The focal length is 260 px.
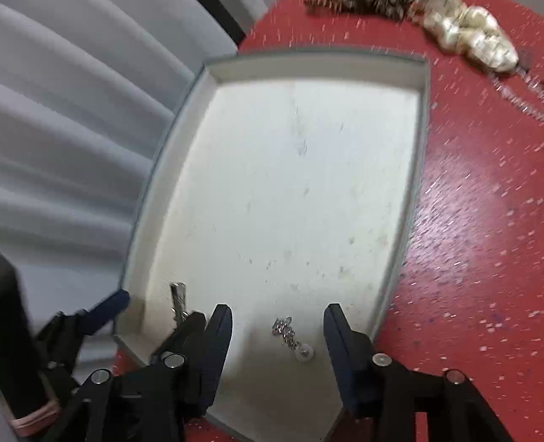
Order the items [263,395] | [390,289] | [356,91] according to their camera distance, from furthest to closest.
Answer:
1. [356,91]
2. [263,395]
3. [390,289]

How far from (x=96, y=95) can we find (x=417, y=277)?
407 millimetres

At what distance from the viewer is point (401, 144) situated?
151mm

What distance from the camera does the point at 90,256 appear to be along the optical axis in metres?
0.384

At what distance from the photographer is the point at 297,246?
0.164 m

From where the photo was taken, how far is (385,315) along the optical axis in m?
0.135

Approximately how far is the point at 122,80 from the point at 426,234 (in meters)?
0.411

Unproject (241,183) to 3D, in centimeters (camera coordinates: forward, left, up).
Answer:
(19.4, 2.3, 2.8)

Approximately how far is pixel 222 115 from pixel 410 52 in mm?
181

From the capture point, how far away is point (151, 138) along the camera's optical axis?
376 millimetres

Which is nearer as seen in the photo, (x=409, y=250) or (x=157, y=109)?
(x=409, y=250)

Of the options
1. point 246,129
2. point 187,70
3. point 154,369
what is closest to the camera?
point 154,369

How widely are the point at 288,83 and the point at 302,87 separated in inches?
0.60

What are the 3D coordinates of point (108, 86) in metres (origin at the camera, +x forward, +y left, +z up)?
(0.263, 0.219, 0.188)

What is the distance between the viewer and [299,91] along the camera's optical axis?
19.4cm

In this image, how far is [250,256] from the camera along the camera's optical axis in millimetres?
177

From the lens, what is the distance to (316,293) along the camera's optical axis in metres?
0.152

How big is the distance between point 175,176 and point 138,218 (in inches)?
2.06

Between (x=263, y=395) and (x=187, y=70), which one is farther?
(x=187, y=70)

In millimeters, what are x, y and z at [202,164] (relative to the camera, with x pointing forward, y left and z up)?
(219, 61, 50)

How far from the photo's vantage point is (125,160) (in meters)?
0.345

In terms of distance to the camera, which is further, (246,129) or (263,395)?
(246,129)

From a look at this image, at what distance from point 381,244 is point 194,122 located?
0.205 meters
